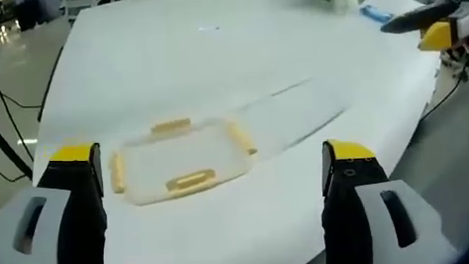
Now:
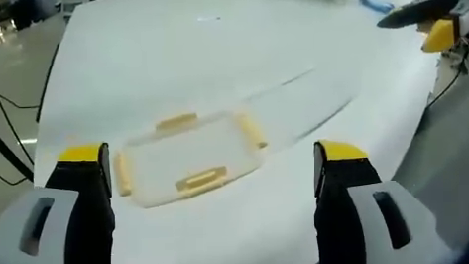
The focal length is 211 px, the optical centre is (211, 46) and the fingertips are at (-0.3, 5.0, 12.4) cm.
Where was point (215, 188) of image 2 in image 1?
[204, 189]
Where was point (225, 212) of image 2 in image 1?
[213, 213]
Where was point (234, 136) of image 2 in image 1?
[223, 142]
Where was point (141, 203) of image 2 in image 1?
[134, 201]
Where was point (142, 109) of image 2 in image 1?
[140, 113]
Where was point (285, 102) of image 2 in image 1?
[277, 111]
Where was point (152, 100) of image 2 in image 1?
[149, 105]
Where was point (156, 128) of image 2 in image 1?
[151, 131]
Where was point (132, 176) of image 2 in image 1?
[125, 175]
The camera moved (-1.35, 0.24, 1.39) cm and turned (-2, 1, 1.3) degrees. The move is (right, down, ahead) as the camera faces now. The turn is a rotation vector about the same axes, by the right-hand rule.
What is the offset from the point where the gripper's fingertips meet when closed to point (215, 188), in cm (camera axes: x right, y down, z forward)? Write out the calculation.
Same point in image 1: (204, 189)
Lens distortion: too large to triangulate
Estimated depth ≈ 21.5 cm
Right of the camera ≈ 0.4 cm
Down from the camera ≈ 17.3 cm
Offset = (right, down, depth) − fingertips = (0.4, 17.3, 21.5) − (-0.3, 5.0, 12.4) = (0.7, 12.3, 9.1) cm
If I closed now, would that point be between the fingertips? no
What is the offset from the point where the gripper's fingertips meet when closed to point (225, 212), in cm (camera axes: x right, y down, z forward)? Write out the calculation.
Same point in image 1: (213, 213)
Lens distortion: too large to triangulate
Estimated depth ≈ 18.5 cm
Right of the camera ≈ 1.6 cm
Down from the camera ≈ 19.0 cm
Offset = (right, down, depth) − fingertips = (1.6, 19.0, 18.5) − (-0.3, 5.0, 12.4) = (1.9, 14.0, 6.1) cm
If I closed now, would that point be between the fingertips? no
